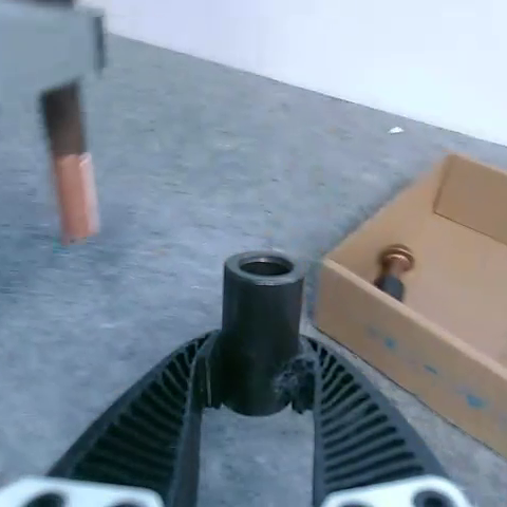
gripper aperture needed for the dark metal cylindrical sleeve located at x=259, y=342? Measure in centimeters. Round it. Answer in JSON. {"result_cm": 2}
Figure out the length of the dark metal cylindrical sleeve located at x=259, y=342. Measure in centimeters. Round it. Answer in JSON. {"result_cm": 4}
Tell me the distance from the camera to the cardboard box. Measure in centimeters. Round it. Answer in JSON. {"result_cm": 33}
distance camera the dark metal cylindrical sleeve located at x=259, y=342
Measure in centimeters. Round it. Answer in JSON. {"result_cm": 11}
